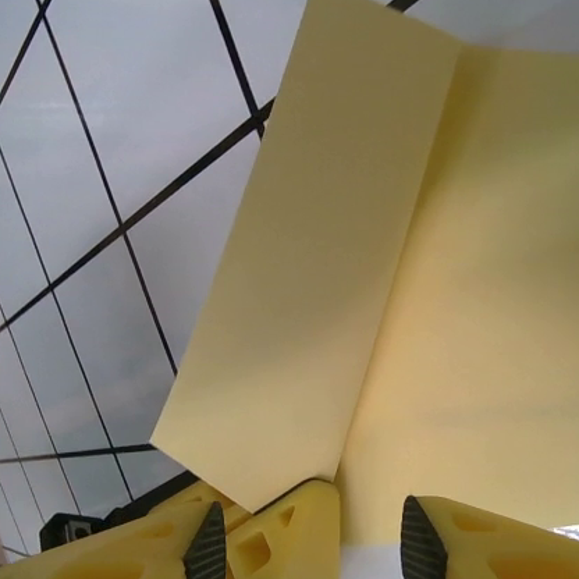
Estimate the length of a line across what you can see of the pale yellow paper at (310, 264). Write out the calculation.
Real size ≈ 12.6 cm
Endpoints: (229, 494), (400, 16)
Size in pixels = √((400 − 229)² + (494 − 16)²) = 508 px
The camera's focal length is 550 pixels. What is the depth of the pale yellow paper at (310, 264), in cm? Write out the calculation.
Depth = focal length × real size / size in pixels = 550 × 12.6 / 508 = 13.6 cm
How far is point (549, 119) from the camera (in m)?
0.11
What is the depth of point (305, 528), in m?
0.17
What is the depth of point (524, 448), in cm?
13.6
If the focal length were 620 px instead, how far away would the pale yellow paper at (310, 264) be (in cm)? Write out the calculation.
Depth = focal length × real size / size in pixels = 620 × 12.6 / 508 = 15.4 cm
